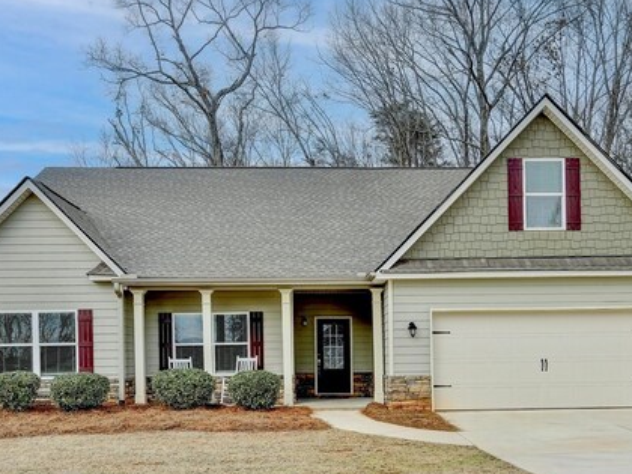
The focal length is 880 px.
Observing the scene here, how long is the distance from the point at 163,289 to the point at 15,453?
6349 mm

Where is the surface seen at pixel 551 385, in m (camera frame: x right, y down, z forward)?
(4.63, 2.93, 17.27)

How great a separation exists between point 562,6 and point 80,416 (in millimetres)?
25360

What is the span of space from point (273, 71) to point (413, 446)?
28318mm

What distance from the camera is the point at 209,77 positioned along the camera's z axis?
37737 mm

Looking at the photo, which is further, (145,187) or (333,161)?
(333,161)

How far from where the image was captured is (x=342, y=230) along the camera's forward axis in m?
20.3

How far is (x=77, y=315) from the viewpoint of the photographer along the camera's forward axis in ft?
59.3

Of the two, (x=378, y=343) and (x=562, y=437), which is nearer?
(x=562, y=437)

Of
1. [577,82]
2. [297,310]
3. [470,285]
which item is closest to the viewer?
[470,285]

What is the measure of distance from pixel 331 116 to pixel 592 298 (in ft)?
77.4

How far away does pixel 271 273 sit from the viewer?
18.4m

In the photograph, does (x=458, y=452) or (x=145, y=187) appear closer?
(x=458, y=452)

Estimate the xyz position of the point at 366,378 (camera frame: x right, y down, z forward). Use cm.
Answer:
(116, 326, 2029)

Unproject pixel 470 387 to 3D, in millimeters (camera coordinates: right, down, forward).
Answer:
(3024, 2950, 17241)

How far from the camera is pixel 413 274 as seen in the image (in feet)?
55.7

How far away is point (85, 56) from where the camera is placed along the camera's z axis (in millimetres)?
36342

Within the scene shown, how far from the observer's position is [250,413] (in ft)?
54.7

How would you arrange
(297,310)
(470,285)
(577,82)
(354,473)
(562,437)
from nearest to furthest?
(354,473) → (562,437) → (470,285) → (297,310) → (577,82)

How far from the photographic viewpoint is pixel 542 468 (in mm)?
10737

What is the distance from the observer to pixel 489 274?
1695 cm

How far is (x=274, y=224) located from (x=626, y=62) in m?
19.1

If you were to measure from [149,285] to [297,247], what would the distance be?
3378 mm
